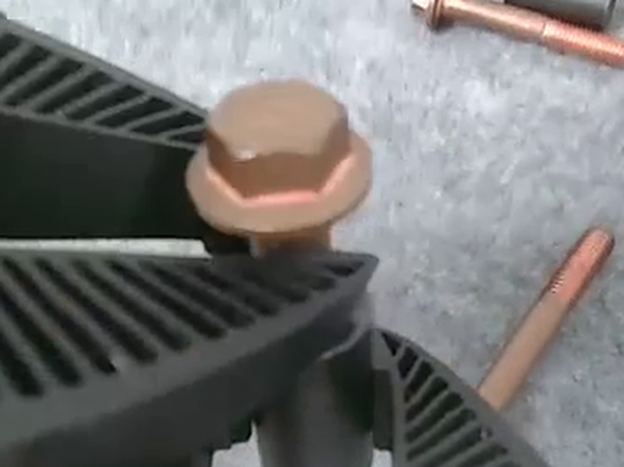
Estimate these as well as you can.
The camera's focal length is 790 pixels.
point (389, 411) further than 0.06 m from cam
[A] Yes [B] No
[A]
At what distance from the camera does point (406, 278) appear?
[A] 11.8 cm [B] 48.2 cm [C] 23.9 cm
[C]
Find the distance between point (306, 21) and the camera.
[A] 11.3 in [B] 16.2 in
[A]
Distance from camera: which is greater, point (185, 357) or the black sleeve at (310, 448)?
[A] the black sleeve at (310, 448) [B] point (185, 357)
[A]
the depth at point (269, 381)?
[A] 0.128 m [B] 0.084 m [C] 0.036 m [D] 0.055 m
[B]
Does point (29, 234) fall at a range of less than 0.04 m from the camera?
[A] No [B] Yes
[A]
